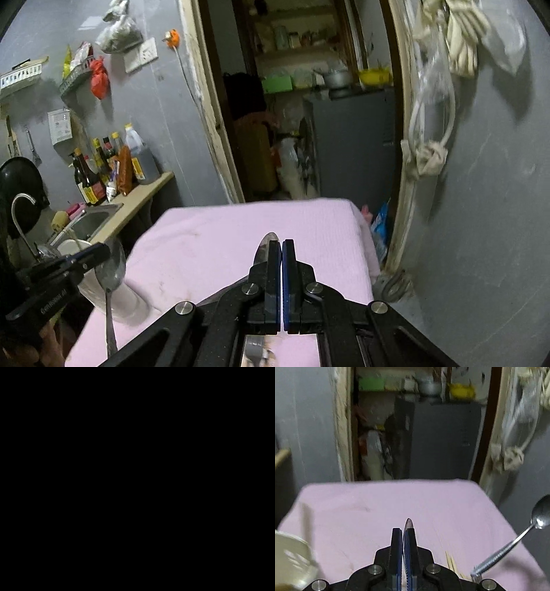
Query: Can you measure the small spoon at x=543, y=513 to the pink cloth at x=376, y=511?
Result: 0.285m
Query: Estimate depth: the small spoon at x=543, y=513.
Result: 0.166m
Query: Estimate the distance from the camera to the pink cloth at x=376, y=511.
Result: 0.340m
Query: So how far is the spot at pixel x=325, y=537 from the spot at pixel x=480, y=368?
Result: 1.383m
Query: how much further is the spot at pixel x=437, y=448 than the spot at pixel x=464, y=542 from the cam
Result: 0.861m
